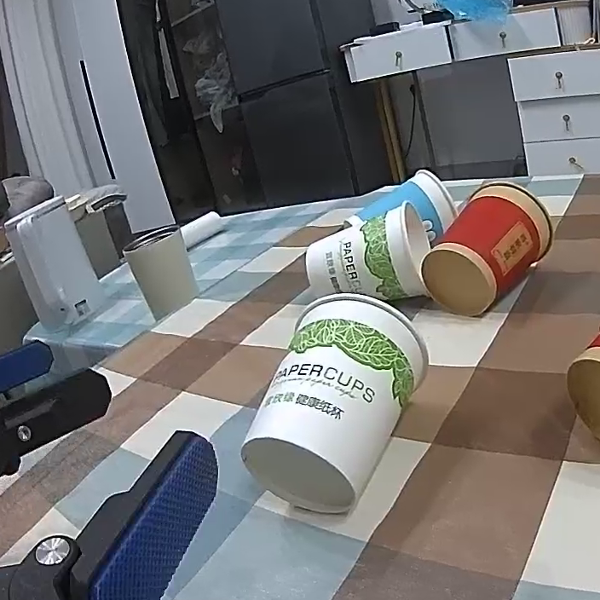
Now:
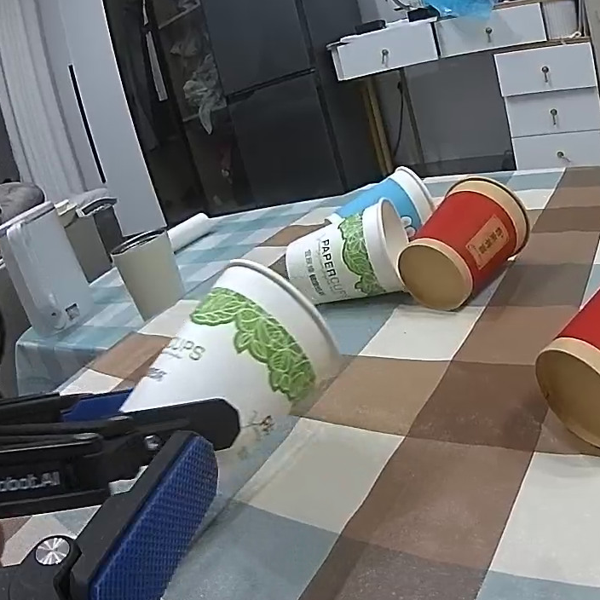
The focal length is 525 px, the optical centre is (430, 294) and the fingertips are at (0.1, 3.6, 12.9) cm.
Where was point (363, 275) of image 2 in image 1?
[385, 279]
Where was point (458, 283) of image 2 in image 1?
[482, 289]
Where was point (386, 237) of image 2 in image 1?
[409, 241]
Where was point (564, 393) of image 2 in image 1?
[595, 402]
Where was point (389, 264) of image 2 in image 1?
[412, 268]
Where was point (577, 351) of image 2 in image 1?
out of view
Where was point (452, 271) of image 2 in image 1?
[477, 276]
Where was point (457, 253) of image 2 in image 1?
[482, 259]
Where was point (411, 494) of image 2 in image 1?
[440, 503]
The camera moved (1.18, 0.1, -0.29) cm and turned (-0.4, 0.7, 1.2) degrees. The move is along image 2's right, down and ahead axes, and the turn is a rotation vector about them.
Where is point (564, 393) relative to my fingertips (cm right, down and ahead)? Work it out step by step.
Match in image 1: (595, 402)
Lens distortion: too large to triangulate
Depth by eye ~ 21.3 cm
Right of the camera ~ 5.6 cm
Down from the camera ~ 4.1 cm
From the fingertips = (right, down, depth) - fingertips = (5.6, 4.1, 21.3) - (0.1, 3.6, 12.9) = (5.5, 0.5, 8.4) cm
Would the fingertips close on that exact spot? no
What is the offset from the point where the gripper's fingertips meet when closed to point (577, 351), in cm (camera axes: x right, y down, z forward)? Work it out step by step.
Match in image 1: out of view, so can't triangulate
Depth by eye ~ 19.4 cm
Right of the camera ~ 5.6 cm
Down from the camera ~ 2.2 cm
From the fingertips = (right, down, depth) - fingertips = (5.6, 2.2, 19.4) - (0.1, 3.6, 12.9) = (5.5, -1.4, 6.5) cm
Would the fingertips close on that exact spot? no
